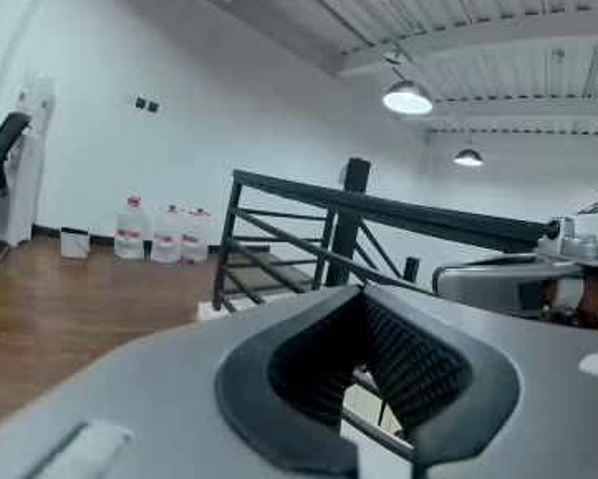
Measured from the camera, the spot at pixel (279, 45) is 2.34 meters away.
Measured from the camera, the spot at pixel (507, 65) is 1.88 meters away.
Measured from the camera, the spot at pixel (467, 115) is 3.13 meters away.
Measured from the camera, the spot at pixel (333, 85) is 2.99 meters away.
